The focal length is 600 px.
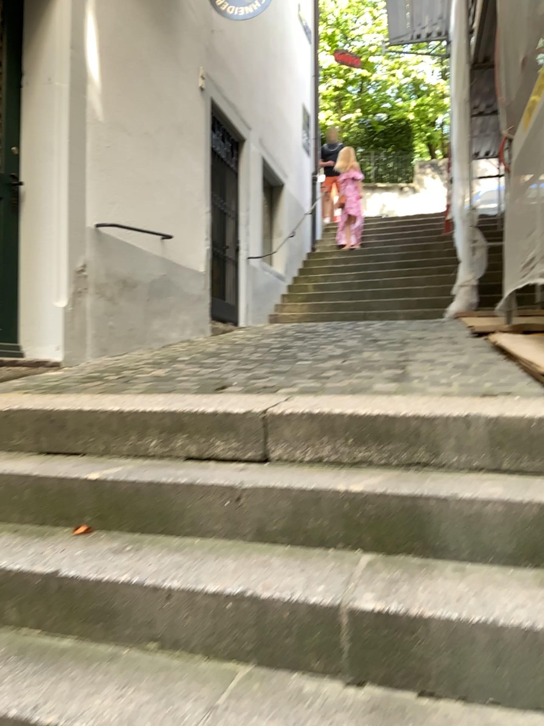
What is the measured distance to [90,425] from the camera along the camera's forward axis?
210 centimetres

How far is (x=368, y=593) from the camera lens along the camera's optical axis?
1.30m

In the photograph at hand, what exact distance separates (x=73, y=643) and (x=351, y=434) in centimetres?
92

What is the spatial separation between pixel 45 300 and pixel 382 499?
9.06 feet

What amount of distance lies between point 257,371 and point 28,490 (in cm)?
126

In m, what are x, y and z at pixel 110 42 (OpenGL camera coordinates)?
(-1.13, 2.20, -4.18)

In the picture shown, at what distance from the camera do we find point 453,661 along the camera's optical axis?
3.91 feet

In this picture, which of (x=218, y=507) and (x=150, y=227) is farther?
(x=150, y=227)

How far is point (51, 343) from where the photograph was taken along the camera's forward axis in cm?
362

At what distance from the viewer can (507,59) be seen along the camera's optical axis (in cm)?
383

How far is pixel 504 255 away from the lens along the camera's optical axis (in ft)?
13.3

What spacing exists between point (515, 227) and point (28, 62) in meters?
3.18

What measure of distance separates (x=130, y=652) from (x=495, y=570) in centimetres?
87

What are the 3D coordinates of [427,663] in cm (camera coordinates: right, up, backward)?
(31, -60, -121)

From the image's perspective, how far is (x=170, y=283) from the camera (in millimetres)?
4977

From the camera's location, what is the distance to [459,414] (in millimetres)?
1731

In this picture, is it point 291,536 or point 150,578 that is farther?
point 291,536

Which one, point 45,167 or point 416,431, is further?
point 45,167

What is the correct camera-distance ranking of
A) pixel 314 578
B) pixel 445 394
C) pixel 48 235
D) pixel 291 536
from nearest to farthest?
pixel 314 578
pixel 291 536
pixel 445 394
pixel 48 235

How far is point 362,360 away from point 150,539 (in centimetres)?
167

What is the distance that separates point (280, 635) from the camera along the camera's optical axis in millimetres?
1305

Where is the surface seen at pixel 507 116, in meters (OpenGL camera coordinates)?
(1.53, 1.60, -3.96)

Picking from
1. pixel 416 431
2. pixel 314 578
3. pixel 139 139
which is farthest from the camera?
pixel 139 139
